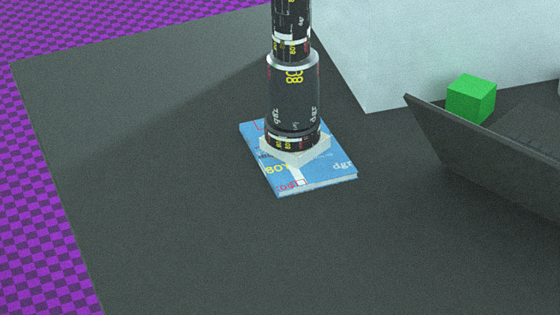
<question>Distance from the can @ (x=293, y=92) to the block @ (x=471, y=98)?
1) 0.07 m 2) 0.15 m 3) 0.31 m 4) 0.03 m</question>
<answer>3) 0.31 m</answer>
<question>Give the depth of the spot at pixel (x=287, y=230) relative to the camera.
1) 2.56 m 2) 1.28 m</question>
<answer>2) 1.28 m</answer>
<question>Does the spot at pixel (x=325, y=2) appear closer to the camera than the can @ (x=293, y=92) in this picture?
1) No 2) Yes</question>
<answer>1) No</answer>
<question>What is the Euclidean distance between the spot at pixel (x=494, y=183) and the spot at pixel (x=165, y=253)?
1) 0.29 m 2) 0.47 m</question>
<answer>2) 0.47 m</answer>
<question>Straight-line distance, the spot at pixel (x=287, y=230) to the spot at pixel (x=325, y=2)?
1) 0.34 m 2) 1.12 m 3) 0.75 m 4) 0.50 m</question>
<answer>4) 0.50 m</answer>
